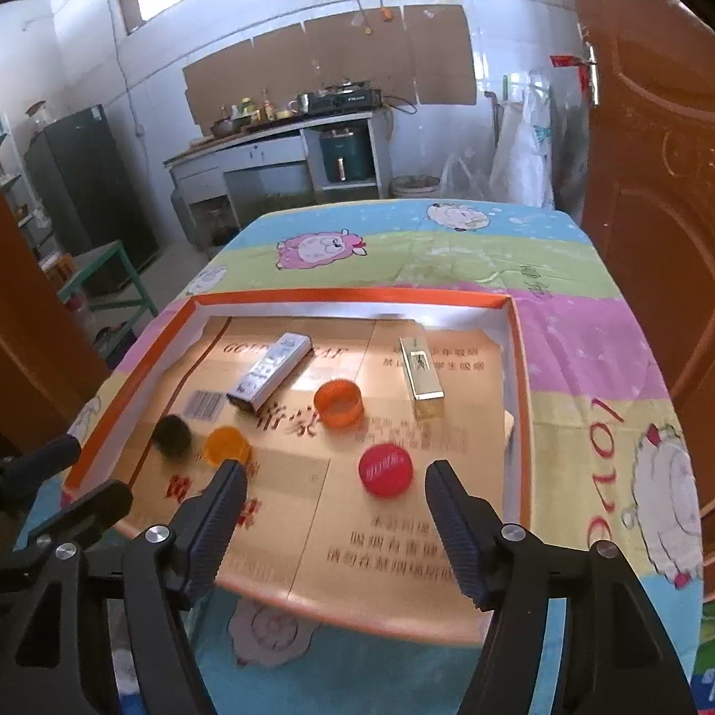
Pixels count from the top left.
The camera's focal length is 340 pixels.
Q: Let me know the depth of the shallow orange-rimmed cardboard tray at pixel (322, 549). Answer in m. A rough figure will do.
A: Roughly 0.17m
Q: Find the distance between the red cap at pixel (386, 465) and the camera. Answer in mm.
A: Roughly 175mm
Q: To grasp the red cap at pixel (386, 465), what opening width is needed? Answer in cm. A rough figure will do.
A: Roughly 3cm
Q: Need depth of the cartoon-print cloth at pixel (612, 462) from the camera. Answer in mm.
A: Roughly 158mm
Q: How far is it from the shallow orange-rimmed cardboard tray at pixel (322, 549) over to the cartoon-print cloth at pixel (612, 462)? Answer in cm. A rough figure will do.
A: Roughly 19cm
